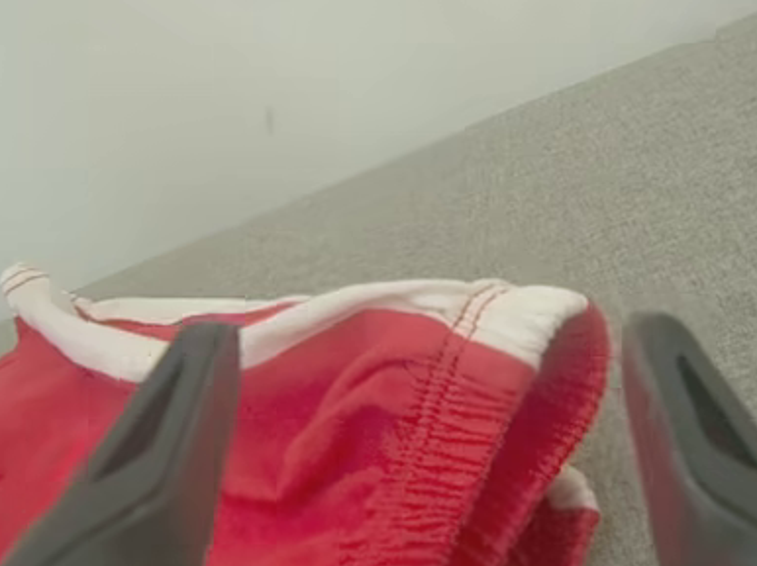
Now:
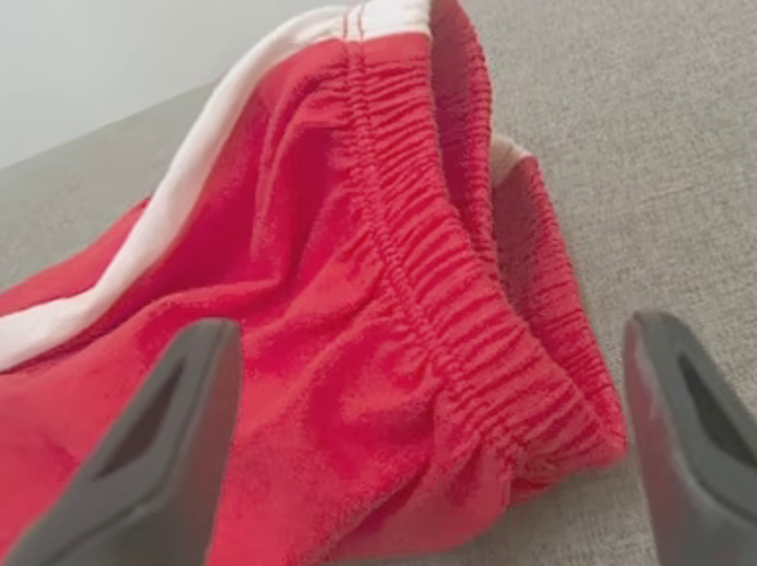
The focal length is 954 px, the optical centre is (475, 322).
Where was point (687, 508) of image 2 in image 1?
on the gripper
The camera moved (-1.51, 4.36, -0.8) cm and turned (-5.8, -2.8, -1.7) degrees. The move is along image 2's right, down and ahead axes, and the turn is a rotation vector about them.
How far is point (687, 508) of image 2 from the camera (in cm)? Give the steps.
Same point in image 1: it moves with the camera, so can't triangulate
Depth ≈ 8.5 cm
